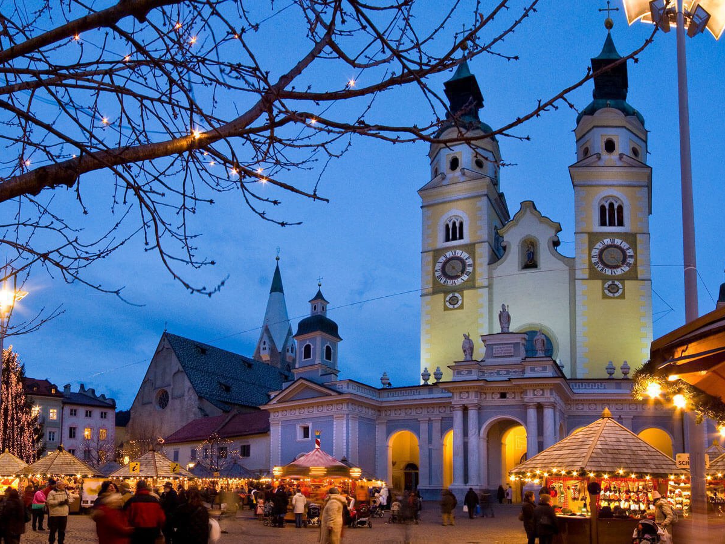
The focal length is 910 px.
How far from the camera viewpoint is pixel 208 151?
17.0 feet

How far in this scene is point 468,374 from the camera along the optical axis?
46931 mm

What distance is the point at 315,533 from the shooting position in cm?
2787

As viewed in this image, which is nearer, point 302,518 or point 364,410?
point 302,518

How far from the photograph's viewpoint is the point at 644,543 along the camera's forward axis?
1554 cm

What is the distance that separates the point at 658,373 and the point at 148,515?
6228 millimetres

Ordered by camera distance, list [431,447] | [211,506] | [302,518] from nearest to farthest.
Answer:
1. [302,518]
2. [211,506]
3. [431,447]

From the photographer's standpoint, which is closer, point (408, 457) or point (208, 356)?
point (408, 457)

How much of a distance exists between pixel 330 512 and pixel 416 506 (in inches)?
721

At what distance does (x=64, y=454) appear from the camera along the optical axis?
3384 cm

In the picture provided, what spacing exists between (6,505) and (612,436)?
38.0 feet

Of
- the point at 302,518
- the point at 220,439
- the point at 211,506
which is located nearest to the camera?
the point at 302,518

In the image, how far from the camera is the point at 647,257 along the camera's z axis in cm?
5112

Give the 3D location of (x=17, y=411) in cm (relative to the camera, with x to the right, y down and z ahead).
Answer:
(-2442, 986, 6290)

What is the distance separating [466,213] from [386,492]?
65.0ft

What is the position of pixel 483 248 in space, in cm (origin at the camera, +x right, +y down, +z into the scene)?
(713, -137, 5387)

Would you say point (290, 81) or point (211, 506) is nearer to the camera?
point (290, 81)

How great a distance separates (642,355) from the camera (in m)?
49.5

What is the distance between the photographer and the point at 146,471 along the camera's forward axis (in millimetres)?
34094

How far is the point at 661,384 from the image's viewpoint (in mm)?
7882

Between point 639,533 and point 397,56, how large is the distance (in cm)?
1338

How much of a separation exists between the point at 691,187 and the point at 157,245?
925 centimetres

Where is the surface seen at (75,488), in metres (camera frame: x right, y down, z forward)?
(-12.95, 9.77, 40.24)
